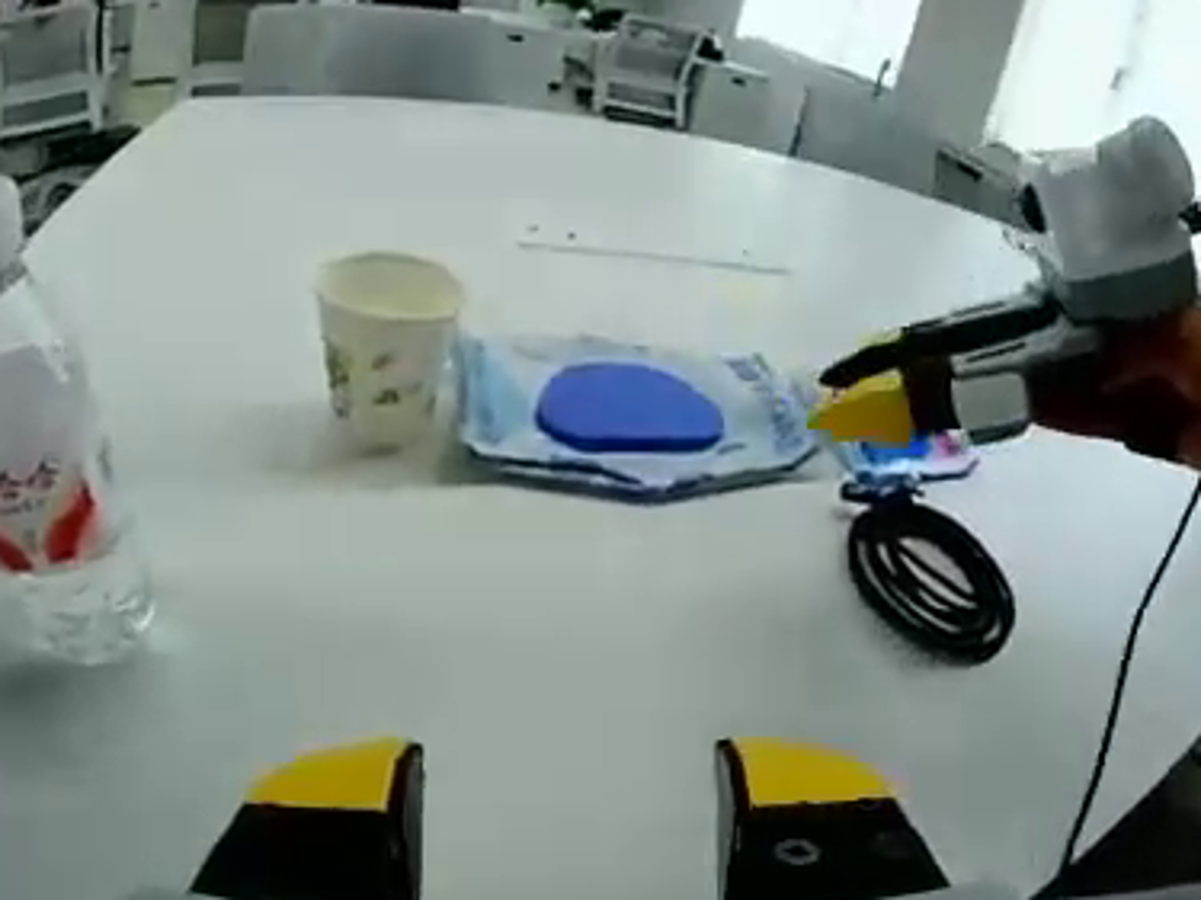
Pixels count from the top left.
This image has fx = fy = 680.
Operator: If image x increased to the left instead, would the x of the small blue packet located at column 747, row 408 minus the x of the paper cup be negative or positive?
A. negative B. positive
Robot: A.
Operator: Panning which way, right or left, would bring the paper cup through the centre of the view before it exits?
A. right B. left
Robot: B.
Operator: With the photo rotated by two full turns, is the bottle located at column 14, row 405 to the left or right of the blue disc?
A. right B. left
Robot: B.
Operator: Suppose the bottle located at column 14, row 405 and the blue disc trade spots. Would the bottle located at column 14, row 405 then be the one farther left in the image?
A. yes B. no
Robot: B.
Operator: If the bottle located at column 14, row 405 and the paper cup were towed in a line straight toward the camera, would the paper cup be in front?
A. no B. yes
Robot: A.
